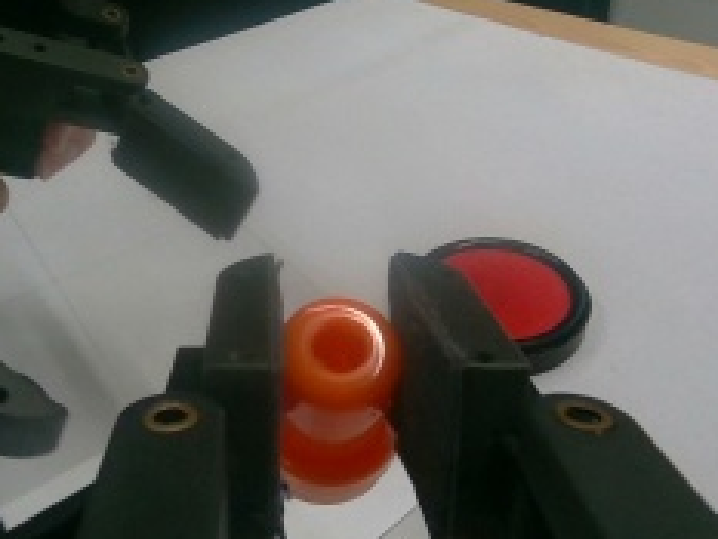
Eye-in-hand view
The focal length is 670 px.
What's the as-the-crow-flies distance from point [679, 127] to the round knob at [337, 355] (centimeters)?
About 35.9 cm, straight-line.
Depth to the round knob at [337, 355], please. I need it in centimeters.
I'd say 8.7 cm.
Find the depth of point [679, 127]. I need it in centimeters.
Roughly 38.8 cm.
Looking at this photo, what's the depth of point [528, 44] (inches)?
Approximately 19.6 in.
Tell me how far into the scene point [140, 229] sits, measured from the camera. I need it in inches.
About 13.1 in from the camera.
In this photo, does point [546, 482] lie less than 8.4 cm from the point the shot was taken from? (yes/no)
Yes
